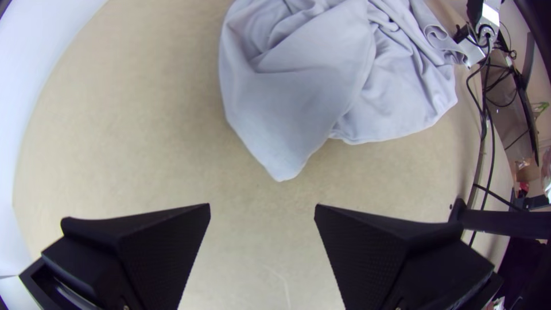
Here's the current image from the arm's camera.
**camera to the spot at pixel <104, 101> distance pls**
185 millimeters.

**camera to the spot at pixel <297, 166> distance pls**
156 millimeters.

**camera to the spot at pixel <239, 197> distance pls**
173 millimeters.

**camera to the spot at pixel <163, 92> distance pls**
185 millimeters.

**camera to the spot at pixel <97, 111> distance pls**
184 millimeters.

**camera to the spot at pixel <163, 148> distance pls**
178 millimeters.

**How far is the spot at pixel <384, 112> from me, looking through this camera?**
175 millimeters.

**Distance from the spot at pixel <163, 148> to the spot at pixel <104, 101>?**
121 millimeters.

